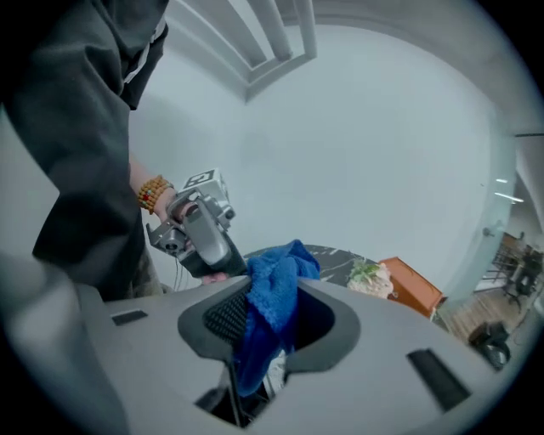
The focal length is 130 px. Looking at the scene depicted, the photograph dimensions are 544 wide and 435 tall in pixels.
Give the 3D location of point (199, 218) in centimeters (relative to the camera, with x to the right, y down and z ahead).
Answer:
(-8.4, 0.5, 13.5)

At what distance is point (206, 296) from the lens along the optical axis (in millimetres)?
64

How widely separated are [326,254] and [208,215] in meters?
0.530

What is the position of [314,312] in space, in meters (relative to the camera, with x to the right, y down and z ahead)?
(0.027, 0.064, 0.069)

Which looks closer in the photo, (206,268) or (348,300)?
(348,300)

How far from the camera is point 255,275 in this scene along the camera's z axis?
3.76 inches

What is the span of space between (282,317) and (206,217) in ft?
0.408

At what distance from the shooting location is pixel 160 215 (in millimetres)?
194

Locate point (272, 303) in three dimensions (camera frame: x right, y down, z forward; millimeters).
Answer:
(0, 59, 74)

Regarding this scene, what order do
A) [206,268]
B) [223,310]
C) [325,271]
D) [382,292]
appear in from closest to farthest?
[223,310]
[206,268]
[382,292]
[325,271]

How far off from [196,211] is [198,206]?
0.010 meters

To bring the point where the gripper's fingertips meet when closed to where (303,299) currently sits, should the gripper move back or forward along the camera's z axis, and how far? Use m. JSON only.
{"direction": "back", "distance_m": 0.025}

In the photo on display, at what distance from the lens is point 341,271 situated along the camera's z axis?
0.423m

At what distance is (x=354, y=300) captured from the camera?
2.29 inches

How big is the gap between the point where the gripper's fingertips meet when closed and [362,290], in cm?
36.2

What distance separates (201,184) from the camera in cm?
17.6

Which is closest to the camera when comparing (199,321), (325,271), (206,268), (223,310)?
(199,321)

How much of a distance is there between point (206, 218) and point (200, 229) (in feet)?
0.049

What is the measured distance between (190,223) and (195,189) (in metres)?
0.064

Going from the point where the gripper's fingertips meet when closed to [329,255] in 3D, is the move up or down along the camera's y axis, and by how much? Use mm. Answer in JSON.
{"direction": "down", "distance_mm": 128}

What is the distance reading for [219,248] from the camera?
0.122 meters

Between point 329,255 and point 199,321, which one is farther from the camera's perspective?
point 329,255

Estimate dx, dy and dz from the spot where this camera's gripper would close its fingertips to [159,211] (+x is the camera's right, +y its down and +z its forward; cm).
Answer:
(-20.4, -5.8, 8.7)

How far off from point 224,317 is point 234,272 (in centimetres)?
9.3

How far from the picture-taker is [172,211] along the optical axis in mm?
156

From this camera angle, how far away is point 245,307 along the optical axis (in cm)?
8.4

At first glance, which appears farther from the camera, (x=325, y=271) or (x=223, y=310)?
(x=325, y=271)
